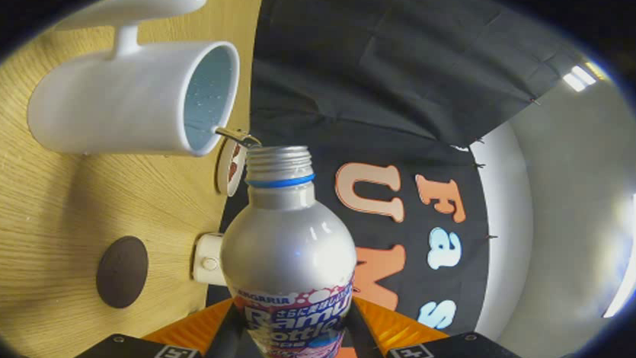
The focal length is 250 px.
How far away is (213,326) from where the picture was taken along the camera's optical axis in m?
0.089

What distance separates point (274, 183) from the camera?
0.313 feet

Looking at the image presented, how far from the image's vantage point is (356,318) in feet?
0.359

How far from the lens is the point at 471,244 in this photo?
43.16 inches

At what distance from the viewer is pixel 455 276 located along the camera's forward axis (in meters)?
0.983

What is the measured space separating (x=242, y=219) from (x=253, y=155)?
0.032 metres

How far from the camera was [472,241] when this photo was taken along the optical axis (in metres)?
1.109

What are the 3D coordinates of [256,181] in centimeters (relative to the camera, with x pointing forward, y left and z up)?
(9.7, 2.4, -0.1)

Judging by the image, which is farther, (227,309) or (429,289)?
(429,289)

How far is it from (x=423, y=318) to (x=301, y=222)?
110.2cm

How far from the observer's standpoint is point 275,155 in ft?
0.313

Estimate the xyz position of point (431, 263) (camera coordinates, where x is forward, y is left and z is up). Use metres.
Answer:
(0.999, -0.533, -0.421)

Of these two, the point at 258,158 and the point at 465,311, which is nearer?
the point at 258,158

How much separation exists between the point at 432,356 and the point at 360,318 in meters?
0.052

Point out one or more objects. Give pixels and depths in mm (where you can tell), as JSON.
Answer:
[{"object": "table", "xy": [22, 179]}, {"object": "bottle", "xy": [289, 264], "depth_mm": 89}, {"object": "round disc", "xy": [231, 166]}]

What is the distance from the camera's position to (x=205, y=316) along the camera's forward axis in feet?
0.317

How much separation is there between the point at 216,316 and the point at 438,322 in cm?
115.2
